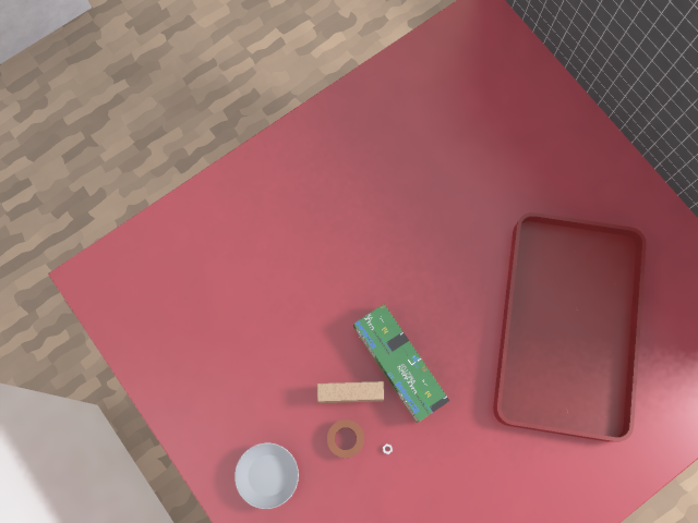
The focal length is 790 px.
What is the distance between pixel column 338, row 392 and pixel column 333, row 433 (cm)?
6.0
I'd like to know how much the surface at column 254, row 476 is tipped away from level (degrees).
1
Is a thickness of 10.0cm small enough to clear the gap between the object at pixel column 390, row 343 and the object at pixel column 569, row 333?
No
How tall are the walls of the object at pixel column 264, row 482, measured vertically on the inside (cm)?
1.9
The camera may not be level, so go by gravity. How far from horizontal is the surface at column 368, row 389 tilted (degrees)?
0
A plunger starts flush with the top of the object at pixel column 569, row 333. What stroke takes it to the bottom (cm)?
2.7
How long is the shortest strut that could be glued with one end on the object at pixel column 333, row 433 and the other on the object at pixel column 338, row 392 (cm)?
2.6
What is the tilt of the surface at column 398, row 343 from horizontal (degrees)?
0
